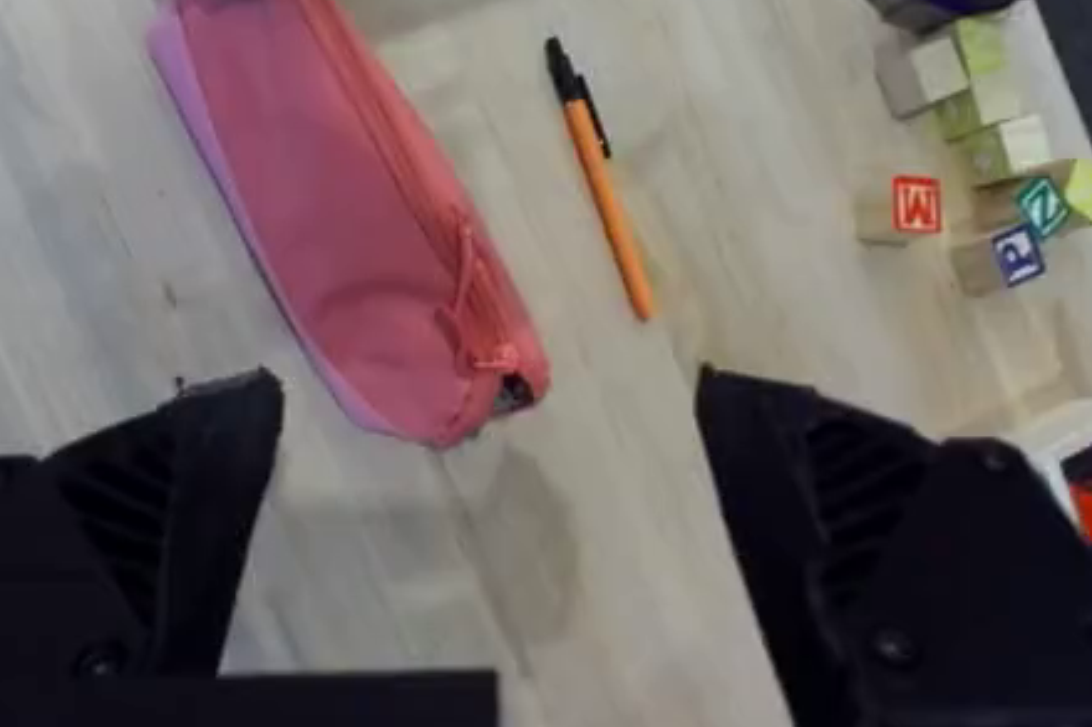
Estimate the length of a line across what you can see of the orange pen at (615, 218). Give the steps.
Real size ≈ 14.4 cm
Edges: (556, 38), (648, 316)
Size in the image = √((648 - 556)² + (316 - 38)²) = 293 px
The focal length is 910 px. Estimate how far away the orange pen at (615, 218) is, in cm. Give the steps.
Depth = focal length · real size / size in the image = 910 · 14.4 / 293 = 44.7 cm
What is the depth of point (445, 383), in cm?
35.4
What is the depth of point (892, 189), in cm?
46.9
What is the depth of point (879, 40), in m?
0.511
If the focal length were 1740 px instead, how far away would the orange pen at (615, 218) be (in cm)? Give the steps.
Depth = focal length · real size / size in the image = 1740 · 14.4 / 293 = 85.5 cm
